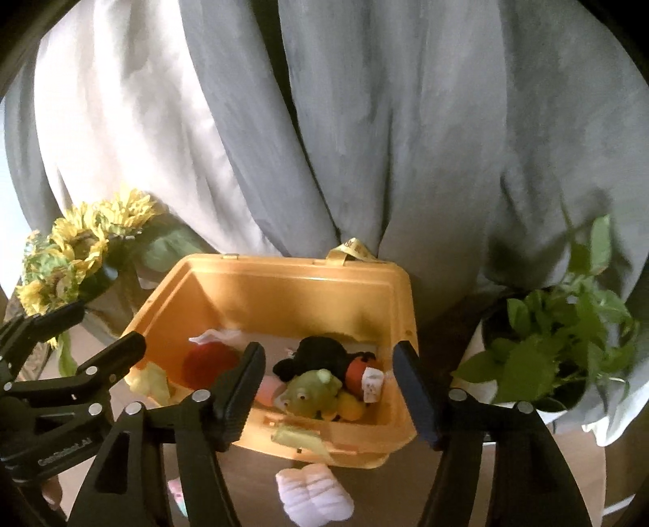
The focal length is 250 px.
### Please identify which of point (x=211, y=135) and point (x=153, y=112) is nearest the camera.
point (x=153, y=112)

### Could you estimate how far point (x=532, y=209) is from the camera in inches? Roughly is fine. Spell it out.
eight inches

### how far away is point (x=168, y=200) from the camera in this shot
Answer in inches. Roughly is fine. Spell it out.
eleven inches

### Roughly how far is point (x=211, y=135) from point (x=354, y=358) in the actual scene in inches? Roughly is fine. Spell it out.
fourteen inches

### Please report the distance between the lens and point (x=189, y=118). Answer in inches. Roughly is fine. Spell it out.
ten inches

